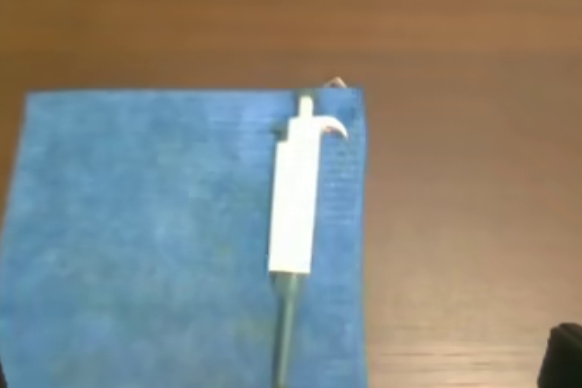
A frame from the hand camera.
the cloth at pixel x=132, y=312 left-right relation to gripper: Left.
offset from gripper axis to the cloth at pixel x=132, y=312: Left by 4.2 in; down by 8.6 in.
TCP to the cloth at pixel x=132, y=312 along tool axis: 9.5 in.
